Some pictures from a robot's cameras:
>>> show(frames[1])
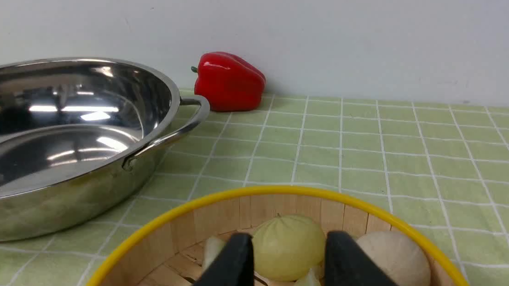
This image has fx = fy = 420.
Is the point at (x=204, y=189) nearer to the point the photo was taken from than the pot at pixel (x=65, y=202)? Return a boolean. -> false
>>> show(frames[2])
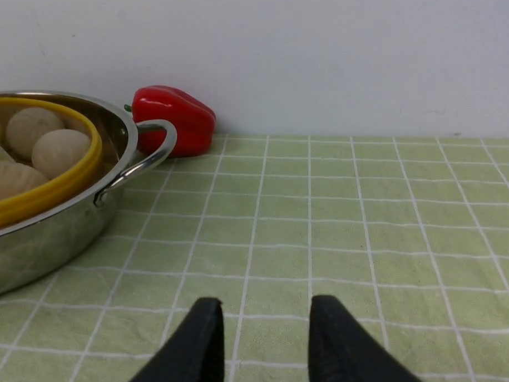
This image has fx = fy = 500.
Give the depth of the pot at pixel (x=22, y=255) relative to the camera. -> about 29.2 cm
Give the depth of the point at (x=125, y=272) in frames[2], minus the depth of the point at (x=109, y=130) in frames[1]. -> -9.8 cm
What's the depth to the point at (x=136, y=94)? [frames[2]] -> about 45.0 cm
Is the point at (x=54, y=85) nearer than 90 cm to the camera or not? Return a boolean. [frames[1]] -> true
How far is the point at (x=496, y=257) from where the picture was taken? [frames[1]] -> about 28.3 cm
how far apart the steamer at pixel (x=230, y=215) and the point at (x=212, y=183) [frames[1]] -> about 8.8 cm
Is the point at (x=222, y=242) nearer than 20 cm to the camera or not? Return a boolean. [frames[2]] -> false
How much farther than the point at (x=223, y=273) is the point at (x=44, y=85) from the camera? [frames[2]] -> about 19.1 cm
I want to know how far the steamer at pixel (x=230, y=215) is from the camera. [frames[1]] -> about 28.4 cm
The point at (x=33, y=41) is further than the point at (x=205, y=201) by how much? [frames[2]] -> about 8.8 cm
